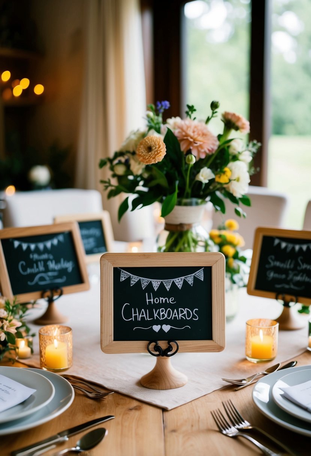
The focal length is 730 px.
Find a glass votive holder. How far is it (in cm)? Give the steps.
Position in the image: (55, 347)
Edge pixels: (54, 324), (56, 371)
Span in pixels = sqrt((56 - 54)**2 + (371 - 324)**2) = 47 px
Physical span ~ 9.1 cm
Depth = focal length * physical span / span in pixels = 730 * 9.1 / 47 = 141.3 cm
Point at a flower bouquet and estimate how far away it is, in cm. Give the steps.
Position in the image: (183, 171)
Edge pixels: (107, 194), (259, 145)
Span in pixels = sqrt((259 - 107)**2 + (194 - 145)**2) = 160 px
Physical span ~ 35.5 cm
Depth = focal length * physical span / span in pixels = 730 * 35.5 / 160 = 162.0 cm
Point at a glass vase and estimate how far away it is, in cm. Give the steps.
Position in the image: (184, 228)
Edge pixels: (174, 251), (198, 198)
Span in pixels = sqrt((198 - 174)**2 + (251 - 198)**2) = 58 px
Physical span ~ 13.1 cm
Depth = focal length * physical span / span in pixels = 730 * 13.1 / 58 = 164.9 cm
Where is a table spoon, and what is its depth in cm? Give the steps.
Position in the image: (253, 377)
Edge pixels: (224, 381), (280, 365)
Span in pixels = sqrt((280 - 224)**2 + (381 - 365)**2) = 58 px
Physical span ~ 11.0 cm
Depth = focal length * physical span / span in pixels = 730 * 11.0 / 58 = 138.4 cm
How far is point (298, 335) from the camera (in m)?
1.61
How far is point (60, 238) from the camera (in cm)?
174.3
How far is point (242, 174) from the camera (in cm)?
158.4
